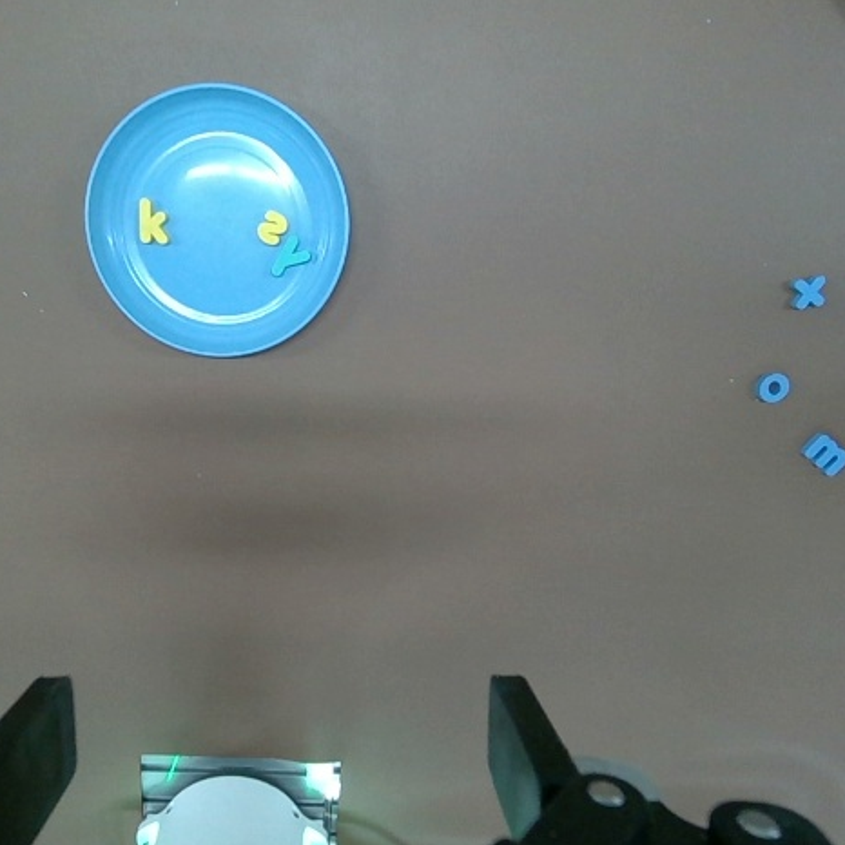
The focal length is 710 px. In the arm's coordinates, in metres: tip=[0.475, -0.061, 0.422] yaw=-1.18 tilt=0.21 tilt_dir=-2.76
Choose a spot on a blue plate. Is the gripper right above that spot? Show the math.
Blue plate: at (216, 203)
Where the gripper would land: (315, 346)
Offset right in the image ≈ -0.073 m
Offset up in the image ≈ 0.112 m
Image right, in the arm's axes = (cos(yaw), sin(yaw)) = (cos(-1.18), sin(-1.18)) = (0.381, -0.925)
Image up, in the arm's axes = (-sin(yaw), cos(yaw)) = (0.925, 0.381)
Move = offset right × image right + offset up × image up = -0.073 × (0.381, -0.925) + 0.112 × (0.925, 0.381) = (0.076, 0.110) m
Goal = tip + move = (0.475, -0.061) + (0.076, 0.110) = (0.551, 0.049) m
Distance to move = √(0.076² + 0.110²) = 0.134 m
Lined up (within 0.02 m)? 0.134 ≥ 0.02, so no
